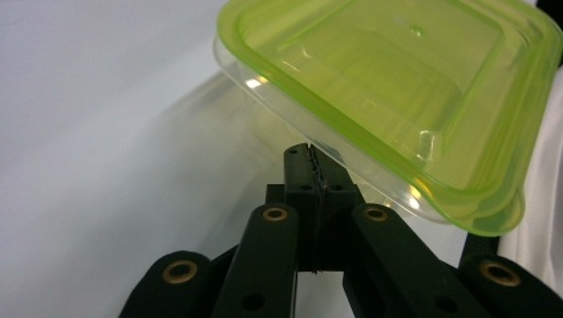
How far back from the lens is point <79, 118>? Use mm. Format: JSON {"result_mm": 126}
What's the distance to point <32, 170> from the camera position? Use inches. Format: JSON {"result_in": 4.4}
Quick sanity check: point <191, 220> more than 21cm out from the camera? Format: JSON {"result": false}
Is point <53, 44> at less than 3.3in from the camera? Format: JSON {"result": false}
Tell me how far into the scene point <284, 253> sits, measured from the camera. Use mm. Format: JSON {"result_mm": 58}
